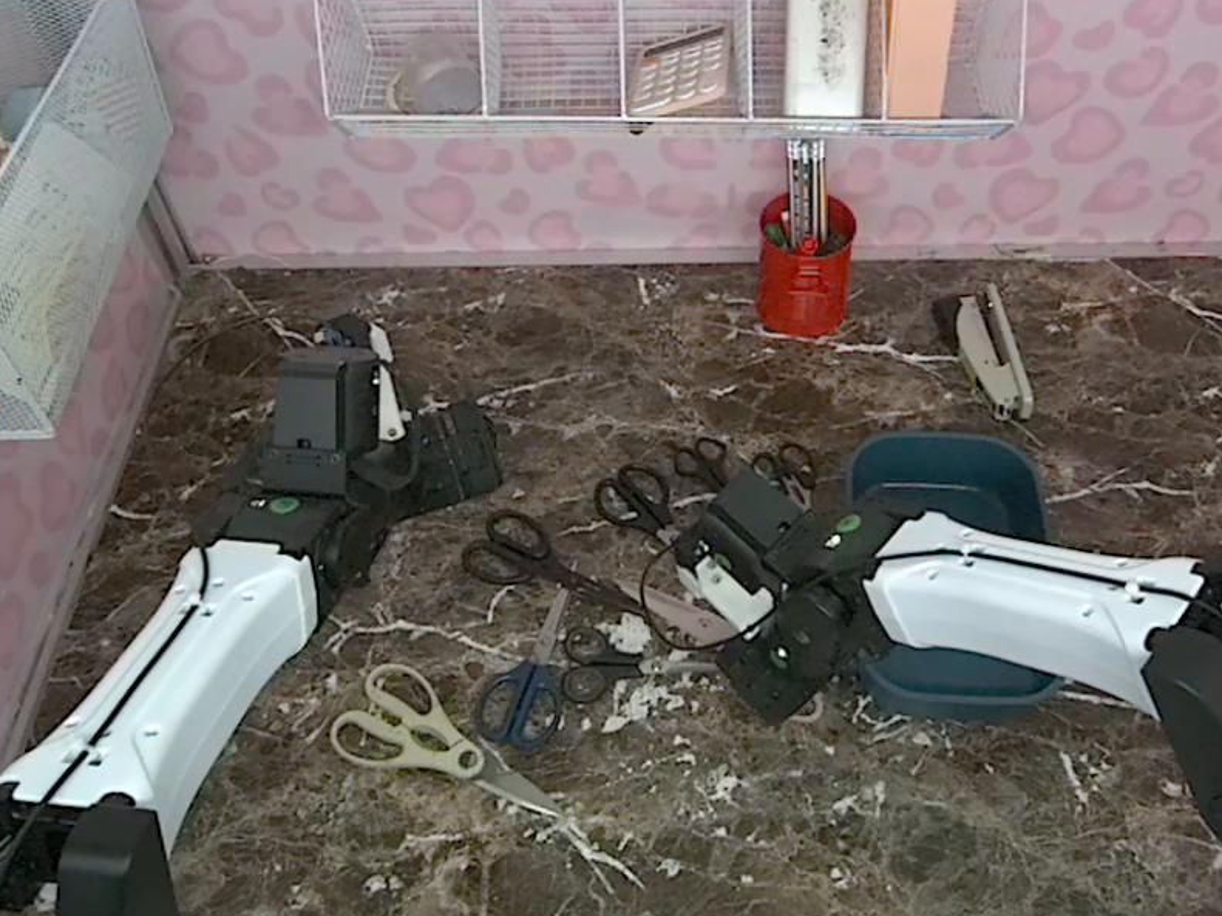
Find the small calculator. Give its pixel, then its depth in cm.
(692, 71), 95.2 cm
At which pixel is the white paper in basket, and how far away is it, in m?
(27, 291), 0.840 m
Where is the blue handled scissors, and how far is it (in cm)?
(522, 708), 91.1 cm
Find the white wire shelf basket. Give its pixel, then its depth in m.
(780, 6), 0.955 m
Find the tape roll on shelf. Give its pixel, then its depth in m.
(436, 82), 0.944 m
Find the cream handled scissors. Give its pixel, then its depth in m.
(407, 729), 0.902 m
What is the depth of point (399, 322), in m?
1.186
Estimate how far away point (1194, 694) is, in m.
0.478
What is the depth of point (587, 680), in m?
0.931
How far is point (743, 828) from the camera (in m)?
0.862
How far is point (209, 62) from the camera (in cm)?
109.5
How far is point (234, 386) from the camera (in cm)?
113.8
